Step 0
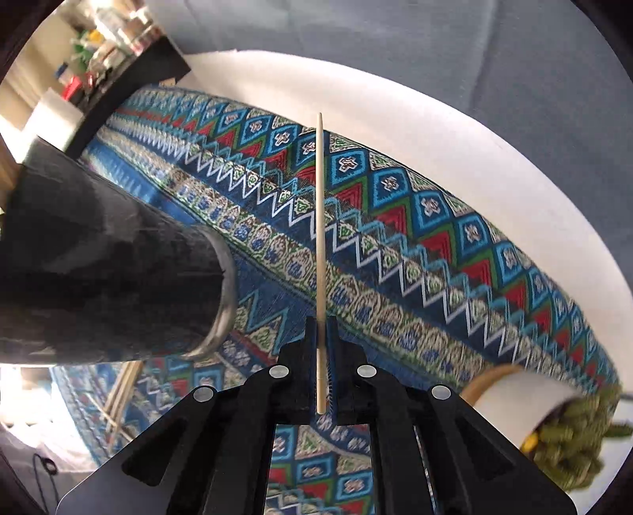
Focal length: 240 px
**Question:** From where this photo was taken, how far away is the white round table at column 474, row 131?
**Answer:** The range from the camera to the white round table at column 474, row 131 is 16.3 cm.

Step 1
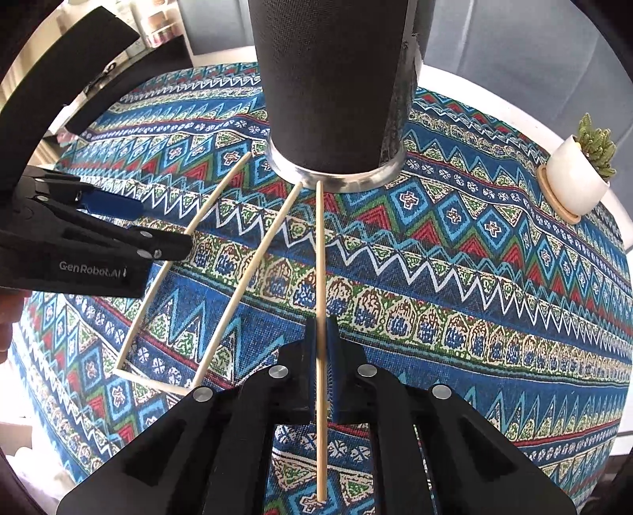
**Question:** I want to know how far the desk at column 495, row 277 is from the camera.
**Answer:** The camera sees the desk at column 495, row 277 at a depth of 13.5 cm.

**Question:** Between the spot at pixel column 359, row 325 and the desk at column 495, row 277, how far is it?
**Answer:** The distance from the desk at column 495, row 277 to the spot at pixel column 359, row 325 is 10.3 cm.

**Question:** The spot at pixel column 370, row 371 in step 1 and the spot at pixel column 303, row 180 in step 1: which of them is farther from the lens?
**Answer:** Comparing the spot at pixel column 303, row 180 in step 1 and the spot at pixel column 370, row 371 in step 1, the more distant object is the spot at pixel column 303, row 180 in step 1.

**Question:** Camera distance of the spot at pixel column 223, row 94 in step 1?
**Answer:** The estimated depth of the spot at pixel column 223, row 94 in step 1 from the camera is 24.0 cm.

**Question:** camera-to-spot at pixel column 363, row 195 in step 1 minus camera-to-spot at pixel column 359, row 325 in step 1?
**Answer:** From the viewpoint, the spot at pixel column 363, row 195 in step 1 is farther than the spot at pixel column 359, row 325 in step 1 by approximately 3.5 cm.

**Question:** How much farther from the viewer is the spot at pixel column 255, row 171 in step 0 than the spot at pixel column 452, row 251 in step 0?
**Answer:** The distance from the camera to the spot at pixel column 255, row 171 in step 0 exceeds that to the spot at pixel column 452, row 251 in step 0 by 4.2 cm.

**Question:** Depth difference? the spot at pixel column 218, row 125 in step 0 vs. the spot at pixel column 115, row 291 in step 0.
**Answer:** The spot at pixel column 218, row 125 in step 0 sits deeper in the scene than the spot at pixel column 115, row 291 in step 0, by 13.3 cm.

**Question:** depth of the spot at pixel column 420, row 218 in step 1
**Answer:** From where the picture was taken, the spot at pixel column 420, row 218 in step 1 is about 15.5 cm away.

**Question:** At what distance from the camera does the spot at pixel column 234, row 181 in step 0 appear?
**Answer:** Seen from the camera, the spot at pixel column 234, row 181 in step 0 lies at a depth of 19.6 cm.

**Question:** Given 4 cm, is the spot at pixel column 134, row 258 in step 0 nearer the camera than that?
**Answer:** no

